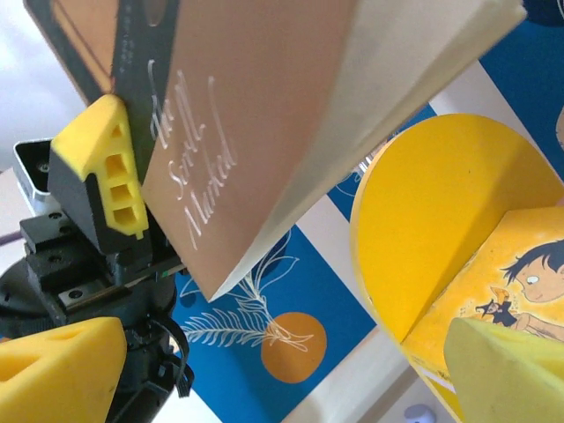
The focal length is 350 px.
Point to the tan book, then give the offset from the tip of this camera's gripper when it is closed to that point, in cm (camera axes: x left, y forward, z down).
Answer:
(265, 115), offset (0.5, 0.1, -6.0)

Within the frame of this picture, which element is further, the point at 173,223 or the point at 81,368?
the point at 173,223

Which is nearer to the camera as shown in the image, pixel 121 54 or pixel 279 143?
pixel 279 143

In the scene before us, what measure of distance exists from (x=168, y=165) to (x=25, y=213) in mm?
735

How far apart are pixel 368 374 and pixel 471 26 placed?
0.911 metres

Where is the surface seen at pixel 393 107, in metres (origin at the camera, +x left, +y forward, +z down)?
(-0.027, 0.083, -0.025)

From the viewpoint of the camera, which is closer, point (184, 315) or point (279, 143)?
point (279, 143)

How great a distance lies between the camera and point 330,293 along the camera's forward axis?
837mm

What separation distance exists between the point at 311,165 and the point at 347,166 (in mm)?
11

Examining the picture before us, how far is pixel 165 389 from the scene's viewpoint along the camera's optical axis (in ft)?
0.856

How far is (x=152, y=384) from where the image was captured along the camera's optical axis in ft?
0.825

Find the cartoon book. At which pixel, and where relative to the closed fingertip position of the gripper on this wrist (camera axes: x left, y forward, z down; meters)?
(520, 282), offset (-0.149, 0.120, 0.011)

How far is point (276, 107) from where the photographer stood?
9.2 cm

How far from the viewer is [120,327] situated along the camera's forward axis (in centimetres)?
9.2

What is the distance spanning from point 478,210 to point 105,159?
26.1 centimetres

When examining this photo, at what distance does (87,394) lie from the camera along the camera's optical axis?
7.8cm

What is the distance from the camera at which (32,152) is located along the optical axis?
0.704ft

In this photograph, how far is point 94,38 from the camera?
6.14 inches

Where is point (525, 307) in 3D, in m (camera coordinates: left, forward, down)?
(-0.141, 0.197, 0.055)
